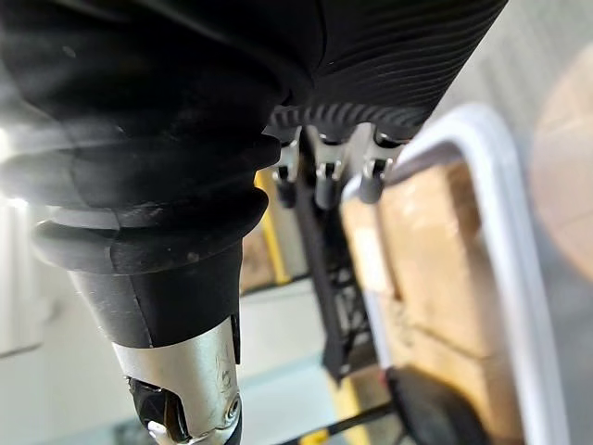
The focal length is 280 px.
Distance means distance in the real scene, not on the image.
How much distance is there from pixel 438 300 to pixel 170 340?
349 mm

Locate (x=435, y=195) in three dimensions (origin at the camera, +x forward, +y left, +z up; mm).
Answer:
(311, -159, 43)

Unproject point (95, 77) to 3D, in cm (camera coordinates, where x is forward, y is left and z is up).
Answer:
(4.0, 2.8, 2.3)

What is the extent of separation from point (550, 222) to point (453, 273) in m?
0.137

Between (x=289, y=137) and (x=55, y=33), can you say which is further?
(x=289, y=137)

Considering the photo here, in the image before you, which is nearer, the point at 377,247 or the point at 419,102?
the point at 419,102

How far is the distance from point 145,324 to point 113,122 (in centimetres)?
4.2

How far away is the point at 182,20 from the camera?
4.1 cm

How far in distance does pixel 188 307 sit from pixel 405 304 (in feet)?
1.340

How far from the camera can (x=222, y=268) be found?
67 millimetres

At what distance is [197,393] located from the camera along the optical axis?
75mm

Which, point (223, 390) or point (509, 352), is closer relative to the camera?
point (223, 390)

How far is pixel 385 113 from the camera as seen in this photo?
0.090 m

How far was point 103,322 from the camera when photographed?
0.209ft

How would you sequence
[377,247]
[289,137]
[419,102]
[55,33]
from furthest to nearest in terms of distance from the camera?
[377,247]
[289,137]
[419,102]
[55,33]

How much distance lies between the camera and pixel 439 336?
35.3 centimetres

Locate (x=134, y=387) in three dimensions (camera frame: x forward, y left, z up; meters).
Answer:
(0.073, 0.041, -0.040)

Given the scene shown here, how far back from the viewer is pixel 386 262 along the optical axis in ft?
1.428

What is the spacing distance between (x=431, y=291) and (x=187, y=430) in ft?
1.120

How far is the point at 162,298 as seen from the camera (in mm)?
61

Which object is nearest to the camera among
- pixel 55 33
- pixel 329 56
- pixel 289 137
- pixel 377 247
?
pixel 55 33

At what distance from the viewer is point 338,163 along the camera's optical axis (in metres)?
0.146

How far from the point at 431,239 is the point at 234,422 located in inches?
12.15
